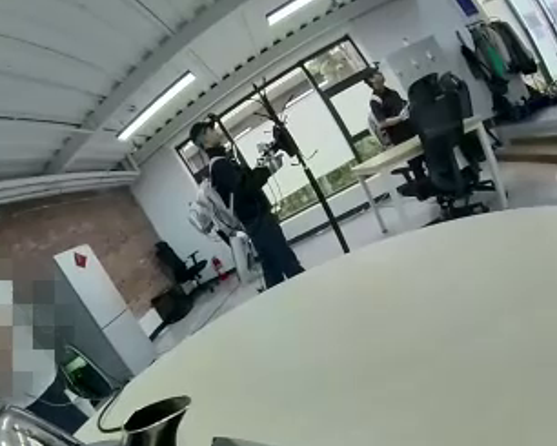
point (192, 122) depth: 4.84 m
3D distance between point (162, 166) and point (295, 204): 2.48 m
point (359, 111) depth from viewpoint: 4.96 m
estimated depth of point (295, 204): 5.13 m
